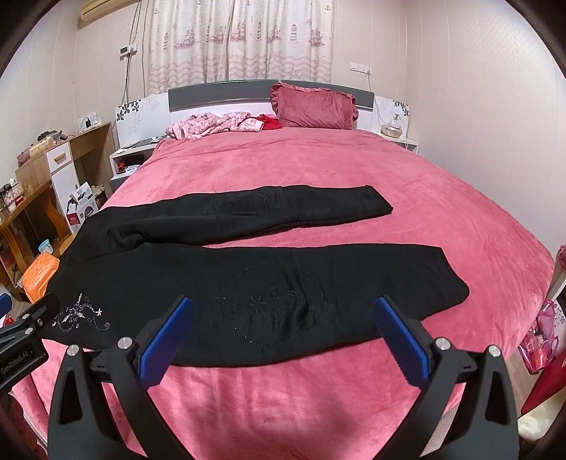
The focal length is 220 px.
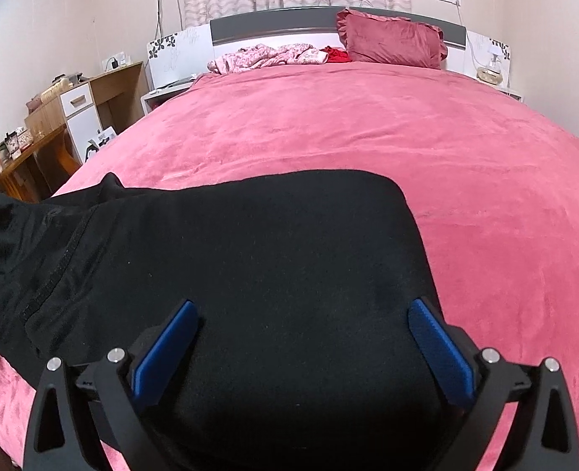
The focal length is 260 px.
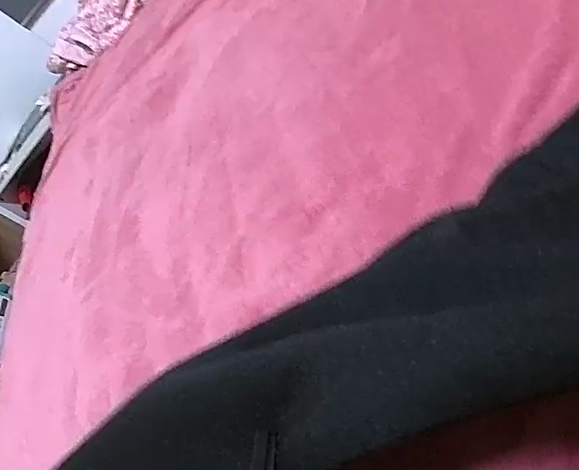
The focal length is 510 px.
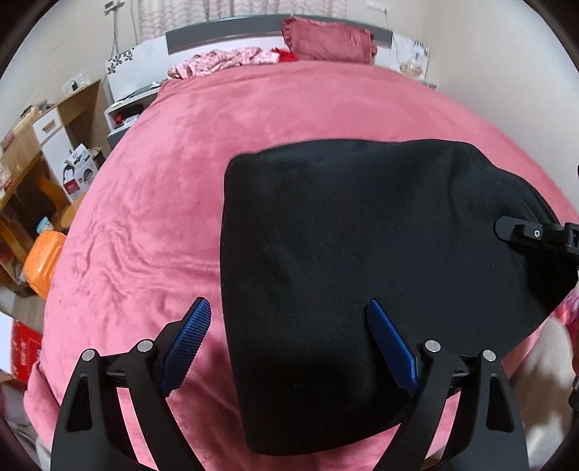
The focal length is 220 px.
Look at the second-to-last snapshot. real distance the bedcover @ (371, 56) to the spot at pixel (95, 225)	0.36 meters
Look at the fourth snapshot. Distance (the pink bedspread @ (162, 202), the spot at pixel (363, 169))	0.24 meters
